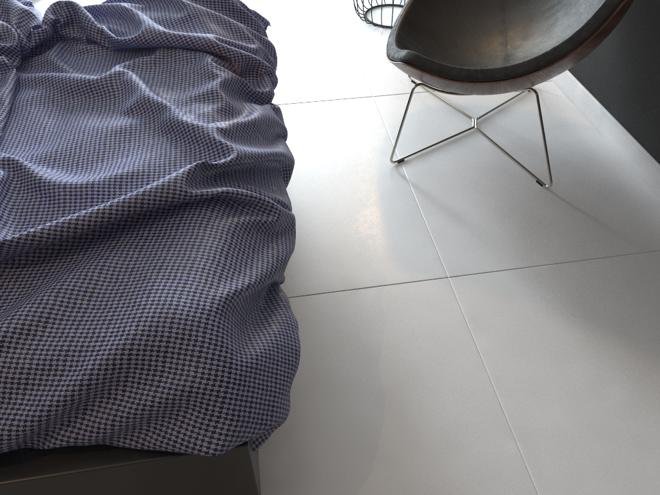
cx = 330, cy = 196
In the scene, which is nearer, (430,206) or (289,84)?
(430,206)

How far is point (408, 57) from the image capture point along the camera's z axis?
1881 millimetres

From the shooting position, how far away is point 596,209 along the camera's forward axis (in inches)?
78.1

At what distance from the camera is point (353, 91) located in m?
2.59

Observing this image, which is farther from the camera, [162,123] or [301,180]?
[301,180]

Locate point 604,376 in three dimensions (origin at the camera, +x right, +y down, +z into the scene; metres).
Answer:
(0.72, 0.47, 1.50)

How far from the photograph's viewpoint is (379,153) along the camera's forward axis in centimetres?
223

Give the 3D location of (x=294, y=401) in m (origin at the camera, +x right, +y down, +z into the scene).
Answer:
(-0.09, 0.52, 1.44)

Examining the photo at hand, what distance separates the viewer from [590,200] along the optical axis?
6.63 ft

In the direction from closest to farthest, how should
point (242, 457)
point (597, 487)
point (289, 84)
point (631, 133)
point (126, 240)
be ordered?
point (242, 457)
point (126, 240)
point (597, 487)
point (631, 133)
point (289, 84)

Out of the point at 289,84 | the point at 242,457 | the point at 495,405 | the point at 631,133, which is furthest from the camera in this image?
the point at 289,84

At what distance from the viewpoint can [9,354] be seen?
99 cm

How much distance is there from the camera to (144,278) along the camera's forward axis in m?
1.07

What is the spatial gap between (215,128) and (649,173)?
1591mm

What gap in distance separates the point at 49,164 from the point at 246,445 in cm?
80

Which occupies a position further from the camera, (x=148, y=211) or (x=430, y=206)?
(x=430, y=206)

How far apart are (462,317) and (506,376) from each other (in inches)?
8.1

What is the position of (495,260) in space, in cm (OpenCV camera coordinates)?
(53, 20, 180)

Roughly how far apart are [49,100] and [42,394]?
88 cm

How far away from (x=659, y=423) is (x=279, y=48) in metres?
2.27

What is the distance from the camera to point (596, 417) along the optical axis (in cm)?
141

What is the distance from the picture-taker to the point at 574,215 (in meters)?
1.96

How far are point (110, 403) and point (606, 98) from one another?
6.90 feet
